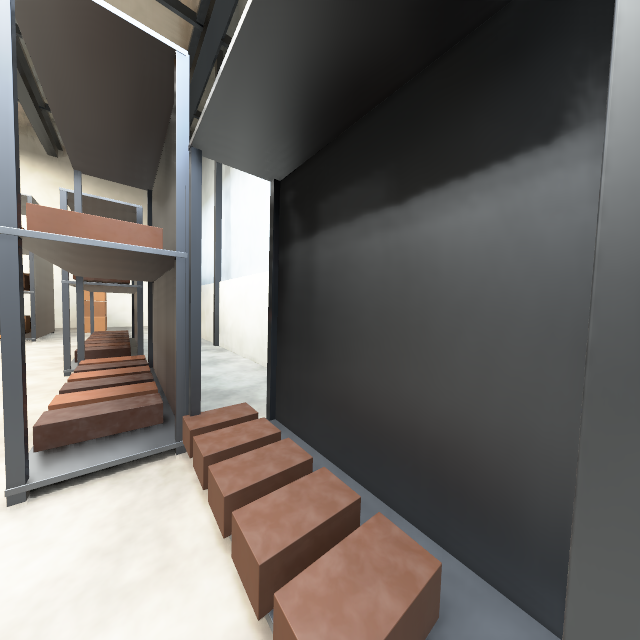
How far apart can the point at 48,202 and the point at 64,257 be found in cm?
776.5

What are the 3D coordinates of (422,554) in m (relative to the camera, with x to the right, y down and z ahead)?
(0.216, 0.495, 0.519)

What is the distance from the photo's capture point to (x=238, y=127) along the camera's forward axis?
946 millimetres

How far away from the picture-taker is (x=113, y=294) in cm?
692.6

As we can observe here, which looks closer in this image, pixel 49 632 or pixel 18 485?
pixel 49 632

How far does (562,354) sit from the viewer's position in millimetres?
481

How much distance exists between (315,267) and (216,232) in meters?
3.676

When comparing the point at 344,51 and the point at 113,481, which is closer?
the point at 344,51

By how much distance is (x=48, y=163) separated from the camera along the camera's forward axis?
237.41 inches

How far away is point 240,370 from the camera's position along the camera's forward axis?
267.2 centimetres

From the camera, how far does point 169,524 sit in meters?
0.785

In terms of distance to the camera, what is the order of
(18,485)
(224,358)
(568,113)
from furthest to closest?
(224,358), (18,485), (568,113)

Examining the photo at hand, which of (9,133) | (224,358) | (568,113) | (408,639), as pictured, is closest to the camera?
(408,639)

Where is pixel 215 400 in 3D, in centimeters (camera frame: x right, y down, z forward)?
(-77.1, 59.4, 181.3)

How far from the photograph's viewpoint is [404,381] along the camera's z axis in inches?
29.66

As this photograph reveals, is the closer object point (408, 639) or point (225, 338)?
point (408, 639)

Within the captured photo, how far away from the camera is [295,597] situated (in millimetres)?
436

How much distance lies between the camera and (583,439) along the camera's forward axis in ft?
0.526

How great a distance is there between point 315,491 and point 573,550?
644mm

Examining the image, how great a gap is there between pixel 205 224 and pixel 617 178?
6196 mm

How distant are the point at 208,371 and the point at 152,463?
5.184 feet

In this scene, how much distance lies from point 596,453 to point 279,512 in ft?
2.188

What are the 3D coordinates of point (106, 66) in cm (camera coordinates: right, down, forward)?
(-98.5, -117.0, 113.4)
